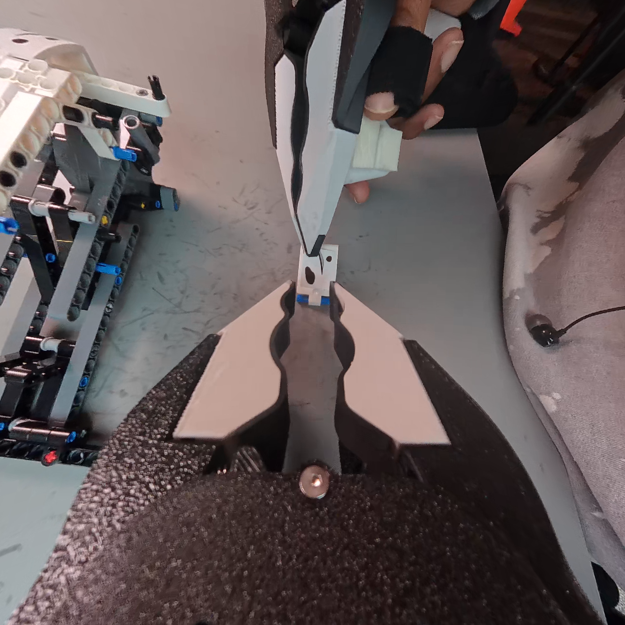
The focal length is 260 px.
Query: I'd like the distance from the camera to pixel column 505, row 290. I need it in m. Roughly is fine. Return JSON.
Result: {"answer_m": 0.19}
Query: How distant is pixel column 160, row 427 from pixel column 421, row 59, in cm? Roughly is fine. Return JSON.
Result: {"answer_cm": 17}
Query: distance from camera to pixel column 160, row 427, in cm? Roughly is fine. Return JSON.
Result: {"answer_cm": 7}
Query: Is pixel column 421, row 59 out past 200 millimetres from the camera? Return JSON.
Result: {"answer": false}
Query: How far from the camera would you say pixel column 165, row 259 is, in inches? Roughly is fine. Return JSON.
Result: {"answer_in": 7}
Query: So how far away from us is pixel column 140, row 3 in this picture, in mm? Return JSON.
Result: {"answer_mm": 244}
